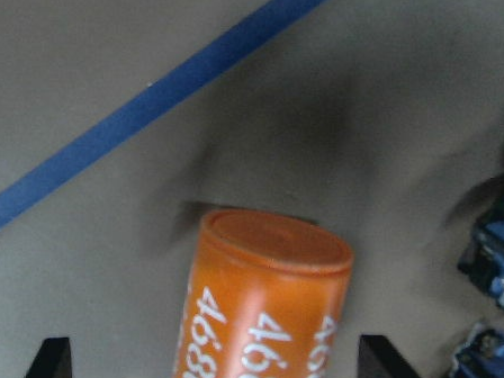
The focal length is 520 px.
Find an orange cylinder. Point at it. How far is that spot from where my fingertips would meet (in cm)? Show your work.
Where the fingertips would meet: at (218, 348), depth ≈ 16.0 cm
Orange cylinder: at (269, 272), depth ≈ 13.7 cm
Ahead = object depth − fingertip depth = 13.7 − 16.0 = -2.3 cm
Right of the fingertips ≈ 1.2 cm
Down from the fingertips ≈ -2.9 cm
Distance = √(ahead² + right² + down²) = √((-2.3)² + 1.2² + (-2.9)²) = 3.9 cm
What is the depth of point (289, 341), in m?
0.14
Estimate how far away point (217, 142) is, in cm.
17.5
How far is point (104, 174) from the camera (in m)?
0.18
